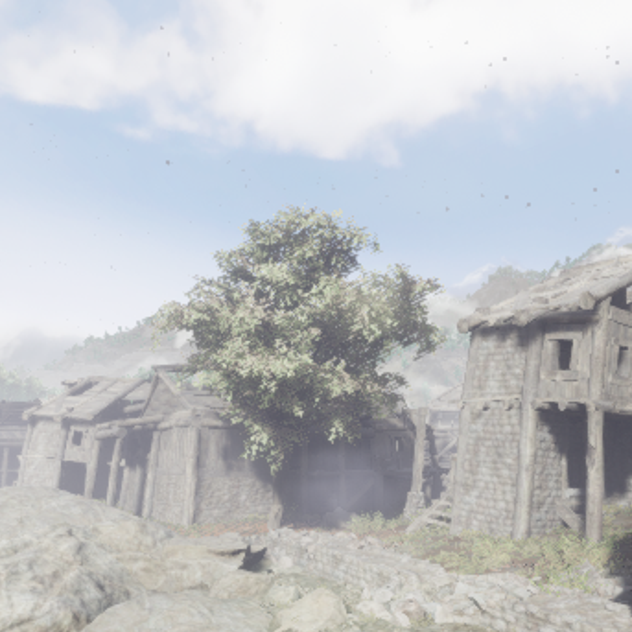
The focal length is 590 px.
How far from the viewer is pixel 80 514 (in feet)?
77.6

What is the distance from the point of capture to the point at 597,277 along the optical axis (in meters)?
20.6

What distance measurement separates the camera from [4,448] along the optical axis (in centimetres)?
5022

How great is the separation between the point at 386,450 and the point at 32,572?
24.2m

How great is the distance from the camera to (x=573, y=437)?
2350 cm

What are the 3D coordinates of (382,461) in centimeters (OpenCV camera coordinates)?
(410, 904, 3499)

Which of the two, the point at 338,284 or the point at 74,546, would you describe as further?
the point at 338,284

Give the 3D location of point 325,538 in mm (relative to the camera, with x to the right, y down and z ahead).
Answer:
(316, 7234, 18249)

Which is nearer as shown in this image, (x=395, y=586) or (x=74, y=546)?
(x=395, y=586)

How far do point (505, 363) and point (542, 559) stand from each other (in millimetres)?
6960

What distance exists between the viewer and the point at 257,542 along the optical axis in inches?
810

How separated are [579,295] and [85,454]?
33038 mm

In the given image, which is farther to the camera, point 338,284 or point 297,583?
point 338,284

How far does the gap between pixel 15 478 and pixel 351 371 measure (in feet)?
134

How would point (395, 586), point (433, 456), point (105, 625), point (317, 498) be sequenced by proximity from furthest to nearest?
point (433, 456), point (317, 498), point (395, 586), point (105, 625)

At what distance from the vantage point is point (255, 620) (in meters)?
12.2

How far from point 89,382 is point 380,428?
2330cm

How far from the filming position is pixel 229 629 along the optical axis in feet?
36.9

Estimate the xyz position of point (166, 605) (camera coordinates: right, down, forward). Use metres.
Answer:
(-3.31, 6.50, 12.74)

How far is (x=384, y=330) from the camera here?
23.7 metres

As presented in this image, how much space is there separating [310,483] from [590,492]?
1844 cm

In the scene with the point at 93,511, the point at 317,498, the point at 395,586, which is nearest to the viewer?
the point at 395,586

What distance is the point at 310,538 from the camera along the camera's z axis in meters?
18.7
